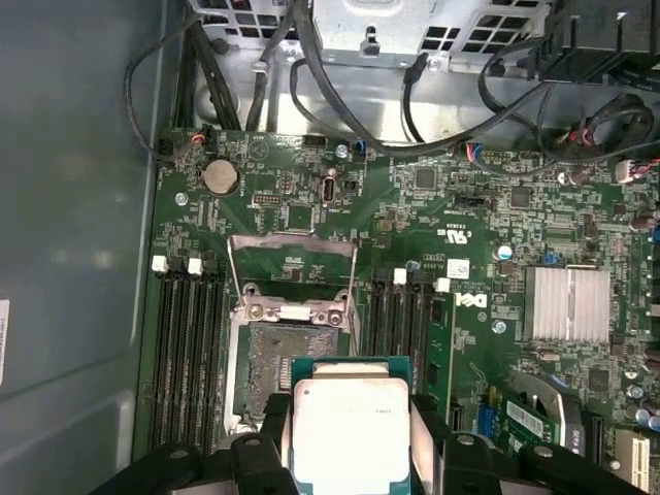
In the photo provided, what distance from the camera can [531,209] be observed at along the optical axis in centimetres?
24.6

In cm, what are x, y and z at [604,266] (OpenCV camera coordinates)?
(16.7, 0.9, 24.4)

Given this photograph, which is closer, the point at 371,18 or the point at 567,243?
the point at 371,18

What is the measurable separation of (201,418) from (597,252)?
10.06 inches

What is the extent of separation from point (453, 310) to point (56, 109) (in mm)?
198

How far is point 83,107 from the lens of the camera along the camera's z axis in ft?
0.574

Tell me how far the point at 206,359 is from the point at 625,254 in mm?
258

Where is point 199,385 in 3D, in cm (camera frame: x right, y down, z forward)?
(-7.5, 7.8, 24.0)

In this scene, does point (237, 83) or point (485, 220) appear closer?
point (485, 220)

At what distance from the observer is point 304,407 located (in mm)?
151

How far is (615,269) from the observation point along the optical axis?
24.3 centimetres

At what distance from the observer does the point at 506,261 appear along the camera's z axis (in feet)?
0.800

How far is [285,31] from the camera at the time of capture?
0.242m

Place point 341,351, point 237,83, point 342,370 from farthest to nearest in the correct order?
point 237,83, point 341,351, point 342,370

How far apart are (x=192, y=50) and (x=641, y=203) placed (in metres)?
0.297

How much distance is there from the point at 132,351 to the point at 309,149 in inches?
6.21

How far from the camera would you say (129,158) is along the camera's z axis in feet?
0.717

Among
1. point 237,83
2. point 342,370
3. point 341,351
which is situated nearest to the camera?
point 342,370

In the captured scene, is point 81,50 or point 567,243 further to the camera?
point 567,243

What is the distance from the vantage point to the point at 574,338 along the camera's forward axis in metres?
0.230

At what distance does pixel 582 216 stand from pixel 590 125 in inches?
2.08

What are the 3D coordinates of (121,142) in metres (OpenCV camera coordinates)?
(-0.106, -0.056, 0.209)

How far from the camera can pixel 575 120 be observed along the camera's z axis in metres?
0.251
